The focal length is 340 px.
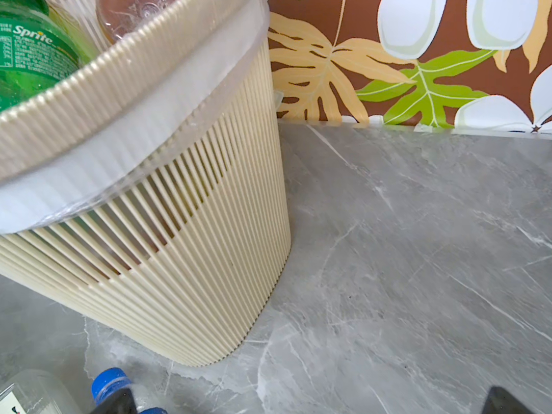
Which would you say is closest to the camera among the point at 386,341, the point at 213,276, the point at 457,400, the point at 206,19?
the point at 206,19

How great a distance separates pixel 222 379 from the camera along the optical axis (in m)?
0.35

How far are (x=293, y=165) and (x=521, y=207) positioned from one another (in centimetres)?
30.3

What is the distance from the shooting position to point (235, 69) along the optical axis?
0.20m

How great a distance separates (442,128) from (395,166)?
117mm

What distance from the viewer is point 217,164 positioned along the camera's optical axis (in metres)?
0.22

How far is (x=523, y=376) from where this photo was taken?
0.980ft

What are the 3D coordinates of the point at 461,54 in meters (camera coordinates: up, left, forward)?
(0.191, -0.248, 0.440)

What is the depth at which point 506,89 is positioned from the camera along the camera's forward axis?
45.7 cm

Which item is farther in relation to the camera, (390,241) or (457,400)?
(390,241)

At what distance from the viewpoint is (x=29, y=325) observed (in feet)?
1.41

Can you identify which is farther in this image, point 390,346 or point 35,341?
point 35,341

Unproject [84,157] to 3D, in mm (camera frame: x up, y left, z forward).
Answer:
(18, 75, 143)

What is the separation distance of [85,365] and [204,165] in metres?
0.30

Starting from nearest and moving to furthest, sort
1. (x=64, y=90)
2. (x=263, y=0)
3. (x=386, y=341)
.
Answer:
1. (x=64, y=90)
2. (x=263, y=0)
3. (x=386, y=341)

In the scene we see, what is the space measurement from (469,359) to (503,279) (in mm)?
97

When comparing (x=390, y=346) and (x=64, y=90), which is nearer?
(x=64, y=90)

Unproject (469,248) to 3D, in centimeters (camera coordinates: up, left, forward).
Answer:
(-4.5, -22.7, 38.2)

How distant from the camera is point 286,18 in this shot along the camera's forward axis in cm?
47.8

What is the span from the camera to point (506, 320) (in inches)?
12.97

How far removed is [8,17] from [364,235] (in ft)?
1.17

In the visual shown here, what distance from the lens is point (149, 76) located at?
0.488ft

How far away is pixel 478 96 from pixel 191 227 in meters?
0.46
